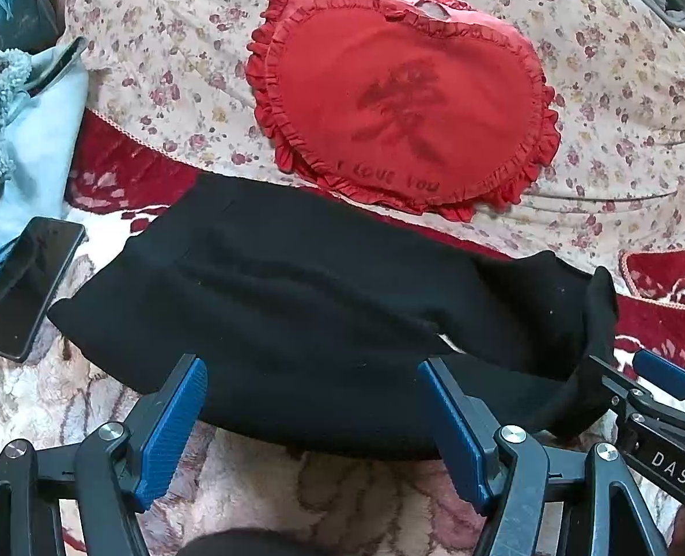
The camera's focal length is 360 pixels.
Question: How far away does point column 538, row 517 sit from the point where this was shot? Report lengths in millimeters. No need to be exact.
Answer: approximately 49 mm

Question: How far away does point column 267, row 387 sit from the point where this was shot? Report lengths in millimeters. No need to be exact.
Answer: approximately 205 mm

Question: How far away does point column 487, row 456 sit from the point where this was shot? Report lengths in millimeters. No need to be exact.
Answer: approximately 69 mm

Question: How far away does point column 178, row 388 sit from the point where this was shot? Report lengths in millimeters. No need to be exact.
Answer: approximately 90 mm

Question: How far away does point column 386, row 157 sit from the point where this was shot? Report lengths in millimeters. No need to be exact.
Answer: approximately 416 mm

